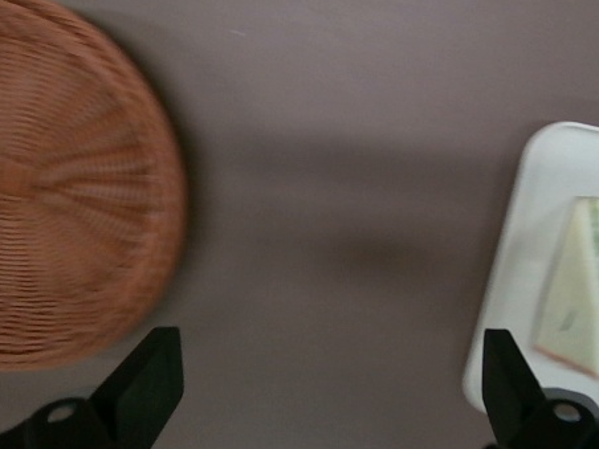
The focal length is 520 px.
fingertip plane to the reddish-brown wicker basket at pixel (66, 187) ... 25.4 centimeters
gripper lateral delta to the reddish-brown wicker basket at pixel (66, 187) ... 23.5 centimeters left
